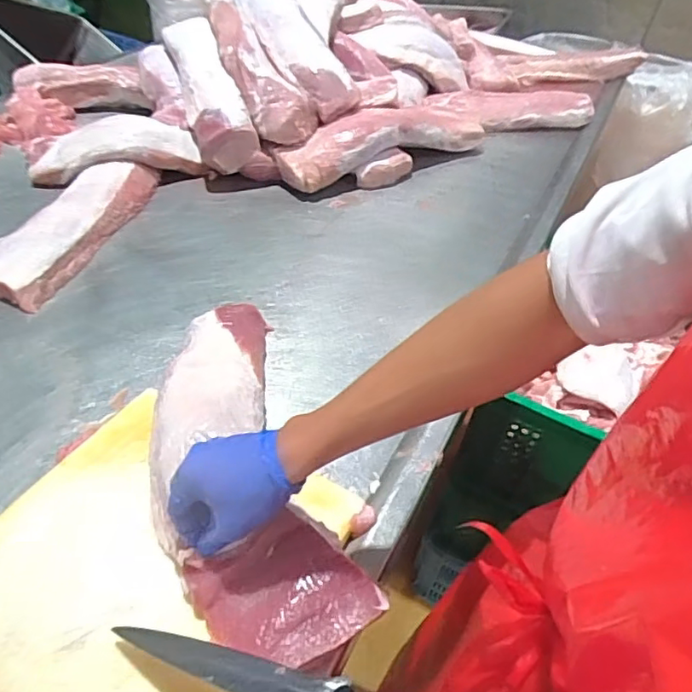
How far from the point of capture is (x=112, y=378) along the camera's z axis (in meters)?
0.75

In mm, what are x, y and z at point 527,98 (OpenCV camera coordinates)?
(462, -632, 1466)

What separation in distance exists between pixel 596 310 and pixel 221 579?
0.38 metres

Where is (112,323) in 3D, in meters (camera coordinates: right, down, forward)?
(-0.333, -0.032, 0.817)

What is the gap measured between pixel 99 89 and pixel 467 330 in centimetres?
124.0

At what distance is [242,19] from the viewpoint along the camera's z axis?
1202mm

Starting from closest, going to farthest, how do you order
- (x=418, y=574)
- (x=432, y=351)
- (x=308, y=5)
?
(x=432, y=351), (x=308, y=5), (x=418, y=574)

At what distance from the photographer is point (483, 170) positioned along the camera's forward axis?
1274mm

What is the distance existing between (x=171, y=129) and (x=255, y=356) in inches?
24.16

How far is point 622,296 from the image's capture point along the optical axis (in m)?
0.34

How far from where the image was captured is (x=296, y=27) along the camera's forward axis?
3.752 ft

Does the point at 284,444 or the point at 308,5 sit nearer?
the point at 284,444

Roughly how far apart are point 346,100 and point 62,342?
0.71 m

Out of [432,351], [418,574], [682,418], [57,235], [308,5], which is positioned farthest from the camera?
[418,574]

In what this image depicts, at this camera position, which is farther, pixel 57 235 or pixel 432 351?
pixel 57 235

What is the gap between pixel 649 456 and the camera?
28.2cm

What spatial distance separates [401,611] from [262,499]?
1.09m

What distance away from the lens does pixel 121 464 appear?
616 millimetres

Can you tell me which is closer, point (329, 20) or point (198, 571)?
point (198, 571)

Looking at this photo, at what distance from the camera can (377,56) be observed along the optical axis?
1.36 metres

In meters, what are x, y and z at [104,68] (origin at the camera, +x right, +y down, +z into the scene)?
(-0.548, -0.630, 1.304)

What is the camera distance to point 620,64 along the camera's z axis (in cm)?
174.9

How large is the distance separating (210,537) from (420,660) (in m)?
0.31
